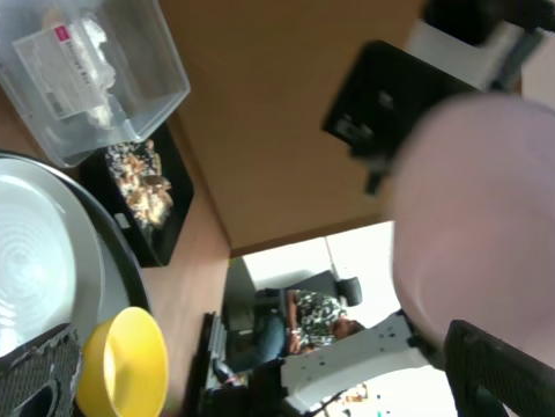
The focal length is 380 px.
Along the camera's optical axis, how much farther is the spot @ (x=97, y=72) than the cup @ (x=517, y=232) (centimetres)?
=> 25.3 cm
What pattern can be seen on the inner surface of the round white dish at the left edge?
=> It has faint concentric rings.
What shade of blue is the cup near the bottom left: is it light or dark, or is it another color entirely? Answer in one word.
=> Yellow
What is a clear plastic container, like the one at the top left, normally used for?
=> It is normally used for storing or holding items while keeping them visible.
